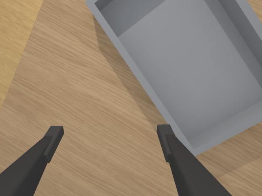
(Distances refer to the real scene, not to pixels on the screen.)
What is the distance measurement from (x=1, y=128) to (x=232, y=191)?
13.05 inches

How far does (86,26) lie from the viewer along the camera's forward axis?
0.197 metres

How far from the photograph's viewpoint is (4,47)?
114.4 cm

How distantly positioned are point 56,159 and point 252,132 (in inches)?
10.20

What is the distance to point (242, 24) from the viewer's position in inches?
6.84

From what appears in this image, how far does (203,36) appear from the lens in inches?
7.40

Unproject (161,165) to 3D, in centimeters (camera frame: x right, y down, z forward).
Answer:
(3.9, 9.0, 21.7)

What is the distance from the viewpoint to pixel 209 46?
189mm

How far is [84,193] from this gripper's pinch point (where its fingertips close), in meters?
0.166

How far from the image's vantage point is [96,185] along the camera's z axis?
0.748ft

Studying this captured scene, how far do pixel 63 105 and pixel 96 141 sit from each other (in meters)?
0.067

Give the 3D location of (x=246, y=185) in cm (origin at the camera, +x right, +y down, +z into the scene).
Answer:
(14.3, 11.0, 21.2)

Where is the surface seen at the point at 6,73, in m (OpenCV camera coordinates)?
(-0.966, -0.194, 1.171)

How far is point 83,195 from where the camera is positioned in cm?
23.2

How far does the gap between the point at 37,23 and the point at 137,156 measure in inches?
8.65

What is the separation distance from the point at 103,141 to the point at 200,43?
17.1 cm

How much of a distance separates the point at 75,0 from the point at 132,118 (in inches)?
6.47

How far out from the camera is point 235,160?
0.685 feet

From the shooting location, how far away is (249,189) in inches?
8.38

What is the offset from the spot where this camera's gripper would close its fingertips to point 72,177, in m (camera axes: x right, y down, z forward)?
(-0.070, 0.093, 0.103)
